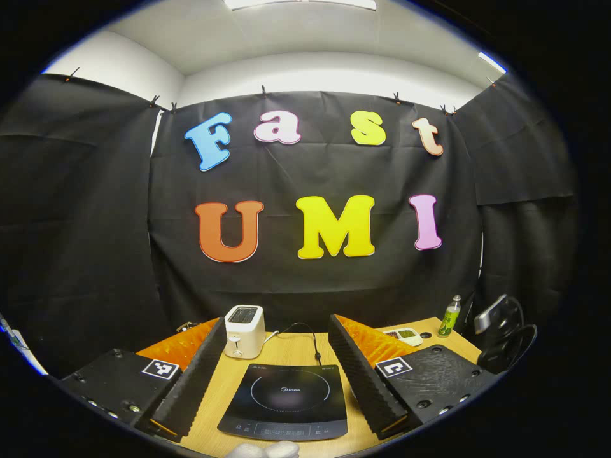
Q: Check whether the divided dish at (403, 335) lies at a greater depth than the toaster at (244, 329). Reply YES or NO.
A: YES
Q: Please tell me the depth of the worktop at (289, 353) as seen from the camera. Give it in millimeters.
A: about 585 mm
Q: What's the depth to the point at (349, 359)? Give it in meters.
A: about 0.093 m
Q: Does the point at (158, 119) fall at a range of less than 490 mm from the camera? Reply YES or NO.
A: NO
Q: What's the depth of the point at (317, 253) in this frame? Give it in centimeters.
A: about 83.1 cm
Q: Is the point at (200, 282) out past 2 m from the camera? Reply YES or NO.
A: NO
